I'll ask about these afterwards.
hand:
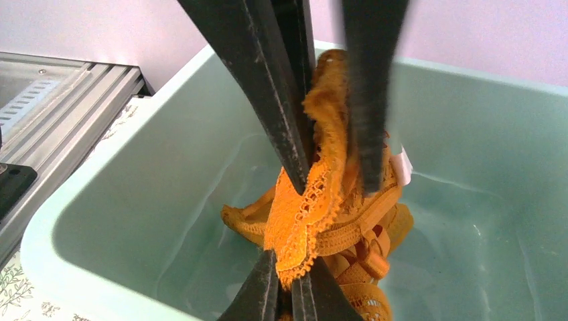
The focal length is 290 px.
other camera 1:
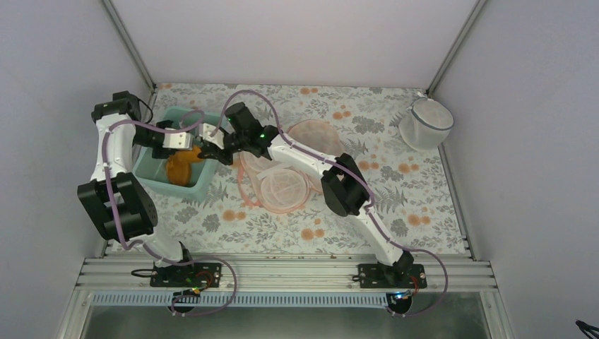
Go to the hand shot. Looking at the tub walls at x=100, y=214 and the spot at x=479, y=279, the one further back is the spot at x=479, y=279.
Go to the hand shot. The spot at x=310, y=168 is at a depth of 0.076 m.
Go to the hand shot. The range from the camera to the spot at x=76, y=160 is 0.336 m.
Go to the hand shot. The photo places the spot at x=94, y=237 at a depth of 0.139 m.
